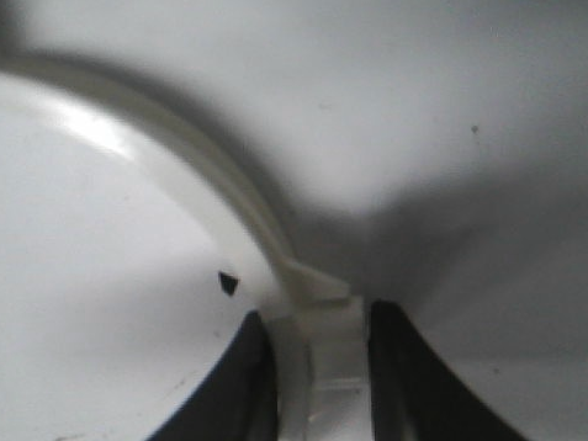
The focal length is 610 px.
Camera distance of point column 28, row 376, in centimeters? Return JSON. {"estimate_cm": 14.6}
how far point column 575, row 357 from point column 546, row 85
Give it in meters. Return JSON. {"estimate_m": 0.060}
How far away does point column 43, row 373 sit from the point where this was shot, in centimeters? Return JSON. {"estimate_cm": 14.6}
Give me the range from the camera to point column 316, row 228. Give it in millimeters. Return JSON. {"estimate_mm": 129}
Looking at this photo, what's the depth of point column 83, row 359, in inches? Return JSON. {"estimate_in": 5.7}
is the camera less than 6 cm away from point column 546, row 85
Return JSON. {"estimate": false}
